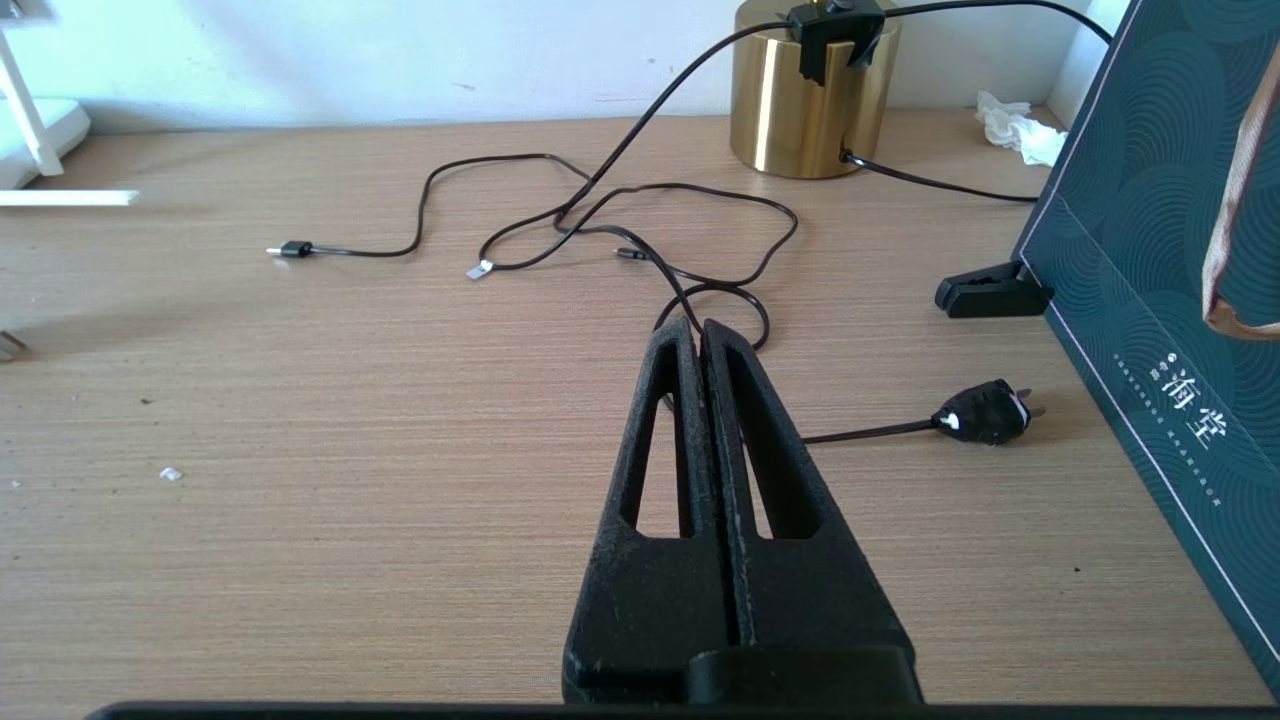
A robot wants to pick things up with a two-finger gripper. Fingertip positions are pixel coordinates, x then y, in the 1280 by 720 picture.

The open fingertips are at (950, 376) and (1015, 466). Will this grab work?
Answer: Yes

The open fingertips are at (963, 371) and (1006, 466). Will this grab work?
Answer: Yes

